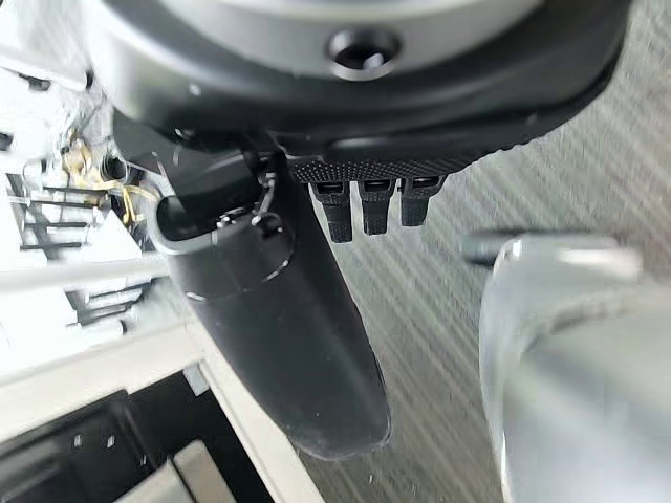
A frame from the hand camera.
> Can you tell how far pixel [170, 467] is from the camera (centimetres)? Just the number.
43.6
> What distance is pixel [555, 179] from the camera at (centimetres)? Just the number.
54.5
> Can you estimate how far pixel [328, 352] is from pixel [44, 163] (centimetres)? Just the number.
149.5
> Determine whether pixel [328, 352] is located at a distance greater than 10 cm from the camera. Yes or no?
no
